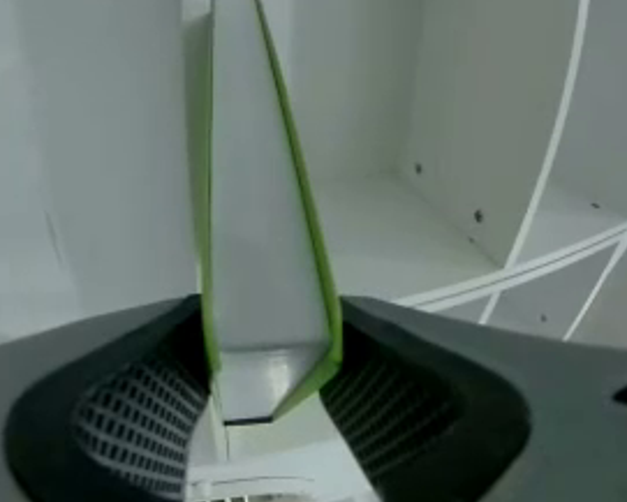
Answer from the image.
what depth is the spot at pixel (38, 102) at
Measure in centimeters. Looks like 32.7 cm.
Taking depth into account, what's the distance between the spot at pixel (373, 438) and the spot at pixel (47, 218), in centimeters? Roughly 52.6 cm in a straight line.
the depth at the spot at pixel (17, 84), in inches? The camera is 11.9 in from the spot at pixel (17, 84).
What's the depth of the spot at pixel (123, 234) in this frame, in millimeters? It's roughly 482 mm from the lens.
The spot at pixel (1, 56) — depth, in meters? Roughly 0.275 m.
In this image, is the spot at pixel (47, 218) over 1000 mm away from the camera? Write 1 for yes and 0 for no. 0
